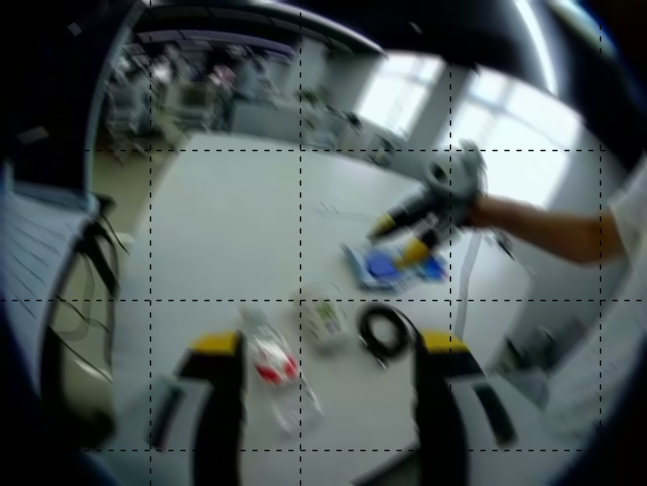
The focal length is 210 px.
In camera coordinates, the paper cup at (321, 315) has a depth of 27.2cm.
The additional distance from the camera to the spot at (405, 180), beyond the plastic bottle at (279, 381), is 118.4cm.
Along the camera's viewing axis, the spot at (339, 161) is 107.4cm out.
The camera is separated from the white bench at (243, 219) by 44.2cm.
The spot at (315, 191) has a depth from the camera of 67.6cm.
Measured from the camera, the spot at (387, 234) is 31.1cm away.
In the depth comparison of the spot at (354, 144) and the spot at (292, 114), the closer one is the spot at (292, 114).
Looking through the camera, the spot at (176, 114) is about 165.5cm away.
